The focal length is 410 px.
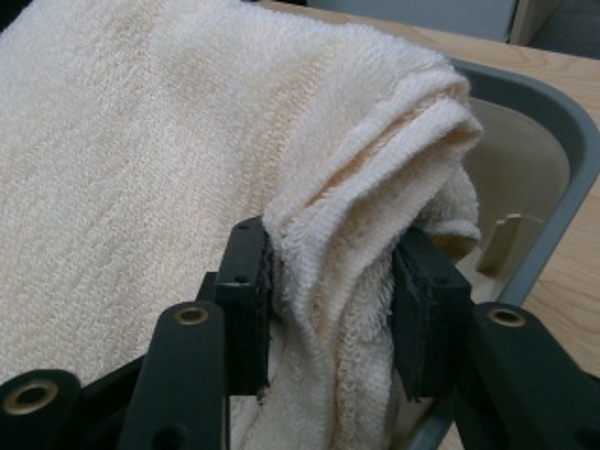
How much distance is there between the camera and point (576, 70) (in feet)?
0.914

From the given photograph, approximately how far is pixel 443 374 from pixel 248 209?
0.059 meters

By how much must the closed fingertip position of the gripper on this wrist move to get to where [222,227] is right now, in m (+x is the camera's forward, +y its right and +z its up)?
(0.000, -0.027, 0.008)

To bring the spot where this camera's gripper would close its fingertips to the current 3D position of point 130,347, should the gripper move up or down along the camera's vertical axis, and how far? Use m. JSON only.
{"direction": "down", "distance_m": 0.025}

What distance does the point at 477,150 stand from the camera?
0.538ft

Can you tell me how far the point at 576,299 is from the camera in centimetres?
18.0

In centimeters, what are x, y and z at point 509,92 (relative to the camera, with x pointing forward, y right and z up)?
(14.4, 7.3, 4.6)

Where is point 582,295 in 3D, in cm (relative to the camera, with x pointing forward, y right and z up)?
(18.1, 12.3, -3.1)

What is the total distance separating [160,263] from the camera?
0.381ft

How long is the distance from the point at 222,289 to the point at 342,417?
0.039 meters

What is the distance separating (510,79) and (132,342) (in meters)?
0.148

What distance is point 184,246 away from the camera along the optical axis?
4.55 inches

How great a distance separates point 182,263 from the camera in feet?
0.377

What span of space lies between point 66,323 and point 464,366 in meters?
0.102

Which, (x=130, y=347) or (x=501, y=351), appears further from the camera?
(x=130, y=347)

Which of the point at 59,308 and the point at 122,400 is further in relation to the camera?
the point at 59,308

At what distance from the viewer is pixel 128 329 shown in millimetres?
110

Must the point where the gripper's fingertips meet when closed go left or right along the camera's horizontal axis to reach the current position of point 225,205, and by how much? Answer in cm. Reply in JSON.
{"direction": "left", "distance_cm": 2.6}

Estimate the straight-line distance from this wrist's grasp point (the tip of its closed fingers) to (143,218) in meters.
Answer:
0.053

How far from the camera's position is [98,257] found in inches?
4.58

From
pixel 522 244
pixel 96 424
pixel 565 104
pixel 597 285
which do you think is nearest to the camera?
pixel 96 424

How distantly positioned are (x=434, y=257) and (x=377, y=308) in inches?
0.63

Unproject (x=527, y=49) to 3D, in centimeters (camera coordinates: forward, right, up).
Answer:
(30.4, 16.8, 12.9)

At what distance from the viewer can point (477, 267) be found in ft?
0.615

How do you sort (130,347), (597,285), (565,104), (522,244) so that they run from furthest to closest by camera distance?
(597,285) → (522,244) → (565,104) → (130,347)

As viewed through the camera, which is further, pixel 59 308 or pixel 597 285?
pixel 597 285
